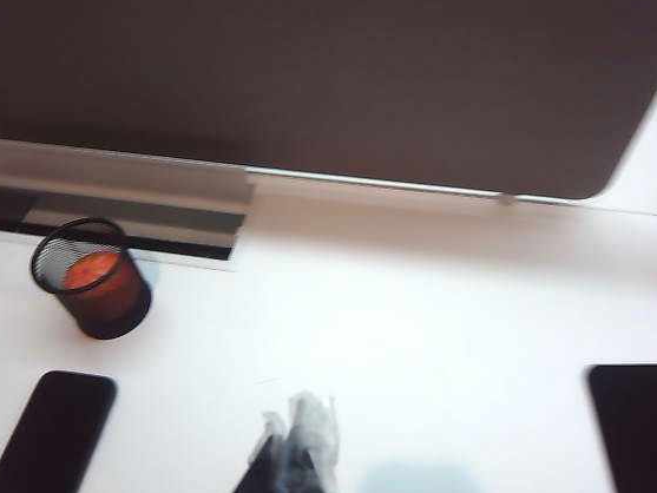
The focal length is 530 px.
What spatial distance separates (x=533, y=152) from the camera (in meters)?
0.584

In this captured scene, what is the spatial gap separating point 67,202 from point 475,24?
556mm

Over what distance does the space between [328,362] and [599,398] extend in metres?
0.268

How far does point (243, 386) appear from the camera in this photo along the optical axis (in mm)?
552

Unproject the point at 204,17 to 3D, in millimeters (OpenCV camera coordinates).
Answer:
(-118, -219, 510)

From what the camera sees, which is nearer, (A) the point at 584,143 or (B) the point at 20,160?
(A) the point at 584,143

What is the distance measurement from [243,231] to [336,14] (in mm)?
293

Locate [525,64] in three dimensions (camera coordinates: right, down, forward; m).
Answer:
(0.183, -0.170, 0.495)

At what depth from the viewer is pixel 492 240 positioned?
644 mm

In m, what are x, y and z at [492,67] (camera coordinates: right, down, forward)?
(0.155, -0.169, 0.503)

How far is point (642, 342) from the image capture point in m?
0.557

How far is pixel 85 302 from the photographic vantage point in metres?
0.543

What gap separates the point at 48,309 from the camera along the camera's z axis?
62.1 centimetres

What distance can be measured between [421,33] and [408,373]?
331mm

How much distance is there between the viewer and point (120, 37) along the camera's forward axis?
21.54 inches

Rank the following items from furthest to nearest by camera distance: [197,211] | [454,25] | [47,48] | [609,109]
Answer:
[197,211], [47,48], [609,109], [454,25]

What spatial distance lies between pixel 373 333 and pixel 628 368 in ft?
0.843

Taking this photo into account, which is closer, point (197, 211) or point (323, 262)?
point (323, 262)

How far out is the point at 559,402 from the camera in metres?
0.525

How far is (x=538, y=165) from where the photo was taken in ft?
1.963

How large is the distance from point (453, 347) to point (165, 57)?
1.401 feet

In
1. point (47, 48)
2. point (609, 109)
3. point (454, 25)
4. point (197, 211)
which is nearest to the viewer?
point (454, 25)

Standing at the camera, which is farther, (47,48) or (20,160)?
(20,160)
